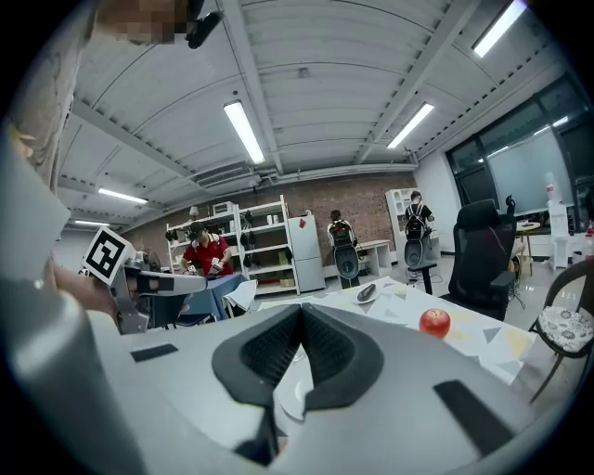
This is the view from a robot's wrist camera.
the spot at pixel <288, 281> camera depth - 269 centimeters
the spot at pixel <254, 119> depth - 167 centimeters
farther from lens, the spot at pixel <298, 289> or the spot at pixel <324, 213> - the spot at pixel <324, 213>
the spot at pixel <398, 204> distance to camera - 307 centimeters
